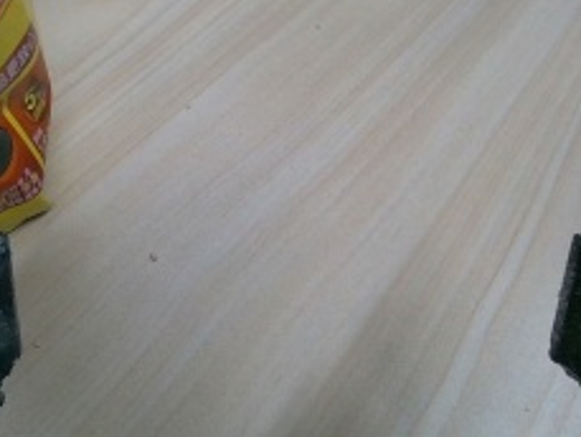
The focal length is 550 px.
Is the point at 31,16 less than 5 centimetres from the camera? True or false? False
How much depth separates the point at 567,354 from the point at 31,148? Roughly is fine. Roughly 3 centimetres
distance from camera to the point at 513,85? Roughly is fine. Roughly 20 centimetres
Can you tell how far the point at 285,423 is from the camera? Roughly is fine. Roughly 13 centimetres
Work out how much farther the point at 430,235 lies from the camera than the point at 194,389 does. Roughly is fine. Roughly 3 centimetres
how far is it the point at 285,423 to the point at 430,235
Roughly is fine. Roughly 7 centimetres
